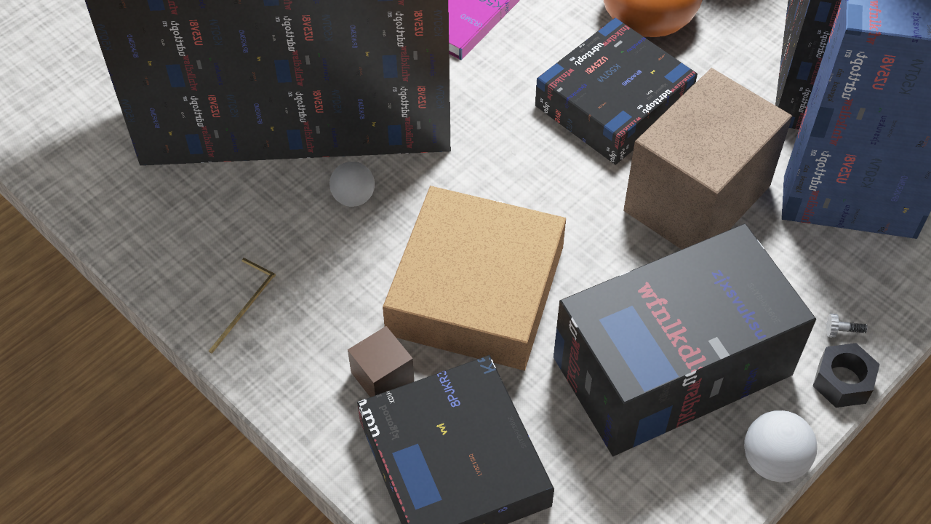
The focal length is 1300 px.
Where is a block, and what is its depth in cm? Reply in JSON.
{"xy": [380, 363], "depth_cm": 75.2}
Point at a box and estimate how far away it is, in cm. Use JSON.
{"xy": [612, 89], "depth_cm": 86.7}
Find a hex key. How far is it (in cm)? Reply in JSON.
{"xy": [247, 304], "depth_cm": 80.3}
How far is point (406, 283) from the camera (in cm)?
77.5
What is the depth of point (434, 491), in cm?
70.9
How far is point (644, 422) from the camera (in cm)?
72.8
